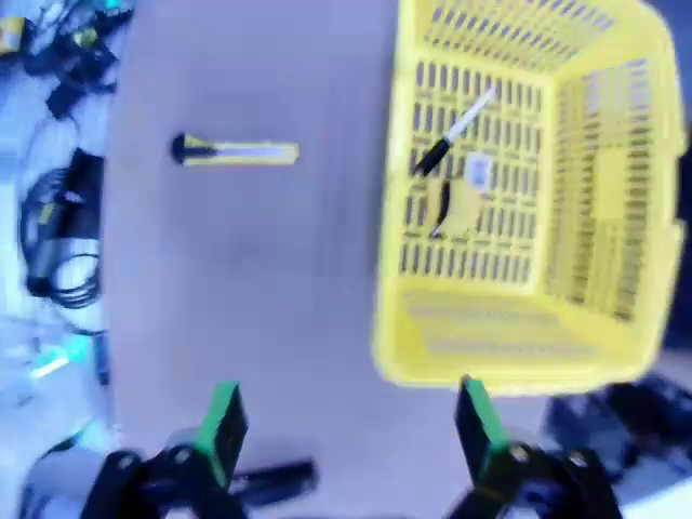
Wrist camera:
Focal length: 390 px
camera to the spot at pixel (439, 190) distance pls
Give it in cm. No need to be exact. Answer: 42 cm.
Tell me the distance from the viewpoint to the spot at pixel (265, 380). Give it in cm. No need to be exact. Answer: 45 cm.
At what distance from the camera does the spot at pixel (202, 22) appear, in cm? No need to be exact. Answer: 38 cm.
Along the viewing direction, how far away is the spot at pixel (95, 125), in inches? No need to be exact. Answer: 21 in.
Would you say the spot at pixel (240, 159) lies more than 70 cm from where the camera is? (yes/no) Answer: No.
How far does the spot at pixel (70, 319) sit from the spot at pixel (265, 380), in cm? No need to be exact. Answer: 41 cm.
